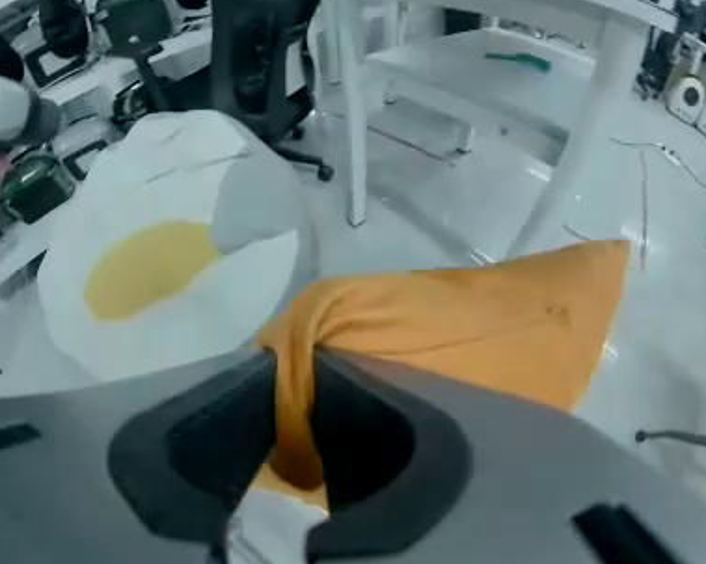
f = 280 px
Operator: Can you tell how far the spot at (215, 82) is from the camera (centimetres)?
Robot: 55.1 cm.
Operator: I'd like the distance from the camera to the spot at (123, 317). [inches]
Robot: 23.2 in.
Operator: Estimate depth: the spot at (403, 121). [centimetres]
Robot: 137.3 cm.
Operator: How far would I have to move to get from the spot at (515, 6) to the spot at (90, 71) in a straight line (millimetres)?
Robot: 1227 mm.
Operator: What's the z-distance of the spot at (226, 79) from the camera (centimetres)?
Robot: 54.8 cm.
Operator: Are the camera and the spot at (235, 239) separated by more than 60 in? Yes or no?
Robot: No.
